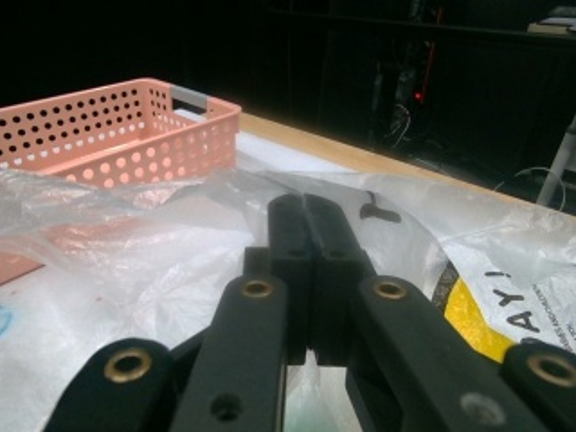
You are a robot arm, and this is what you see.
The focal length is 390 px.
- How far away from the viewer does the point at x=411, y=99 sit? Round it.
- I'd estimate 75 inches.
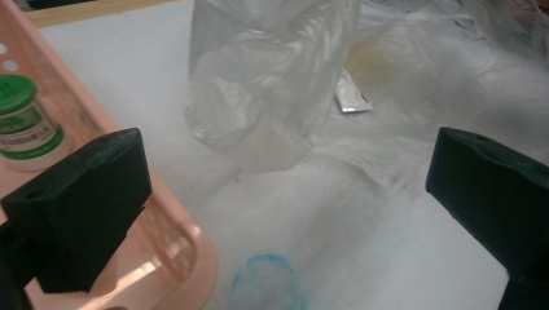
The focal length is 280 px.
- How far away from the viewer does the point at x=40, y=244 sit? Round it.
- I'd estimate 2 inches.
